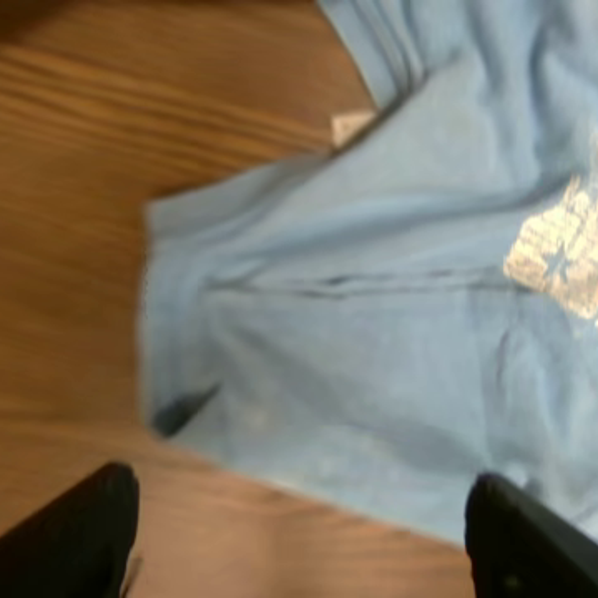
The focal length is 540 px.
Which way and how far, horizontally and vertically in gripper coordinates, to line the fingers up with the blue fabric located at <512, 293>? 98 mm right, 37 mm down
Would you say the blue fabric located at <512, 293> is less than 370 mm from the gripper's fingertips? yes
